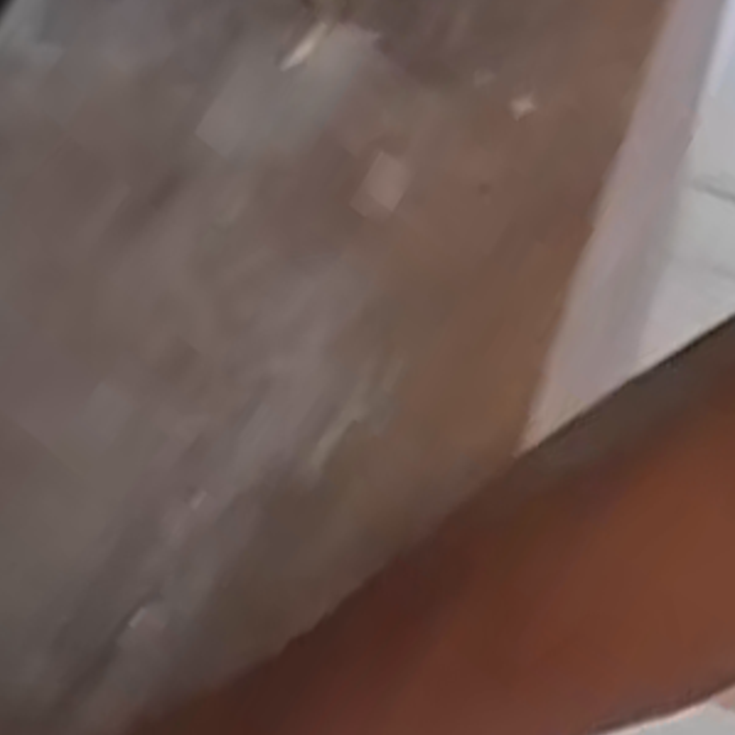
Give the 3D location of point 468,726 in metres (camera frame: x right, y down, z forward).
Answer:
(0.025, 0.090, 0.411)

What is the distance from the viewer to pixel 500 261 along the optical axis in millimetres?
618

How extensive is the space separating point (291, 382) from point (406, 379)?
42mm

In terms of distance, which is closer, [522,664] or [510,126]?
[522,664]

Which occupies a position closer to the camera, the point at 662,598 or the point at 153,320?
the point at 662,598

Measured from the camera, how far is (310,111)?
66.2 cm

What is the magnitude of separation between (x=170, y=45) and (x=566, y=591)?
0.364 m

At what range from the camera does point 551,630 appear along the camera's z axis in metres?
0.403

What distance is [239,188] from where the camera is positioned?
2.101ft

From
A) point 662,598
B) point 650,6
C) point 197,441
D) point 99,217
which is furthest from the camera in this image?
point 650,6

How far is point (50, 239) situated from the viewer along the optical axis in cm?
63.0

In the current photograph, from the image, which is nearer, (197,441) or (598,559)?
(598,559)

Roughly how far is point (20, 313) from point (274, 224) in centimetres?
10.0

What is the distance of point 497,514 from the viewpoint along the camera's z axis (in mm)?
399

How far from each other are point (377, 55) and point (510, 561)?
33.5cm

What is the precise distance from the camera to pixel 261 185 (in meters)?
0.639

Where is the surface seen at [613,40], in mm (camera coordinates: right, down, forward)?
(105, -139, 687)

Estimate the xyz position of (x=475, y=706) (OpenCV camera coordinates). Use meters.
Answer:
(0.027, 0.085, 0.410)

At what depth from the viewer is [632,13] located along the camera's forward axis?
70.0 centimetres

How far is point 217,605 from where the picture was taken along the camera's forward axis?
20.96 inches

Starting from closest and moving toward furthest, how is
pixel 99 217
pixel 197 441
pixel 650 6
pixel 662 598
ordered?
1. pixel 662 598
2. pixel 197 441
3. pixel 99 217
4. pixel 650 6

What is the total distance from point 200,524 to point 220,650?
0.161ft

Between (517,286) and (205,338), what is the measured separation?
118 millimetres
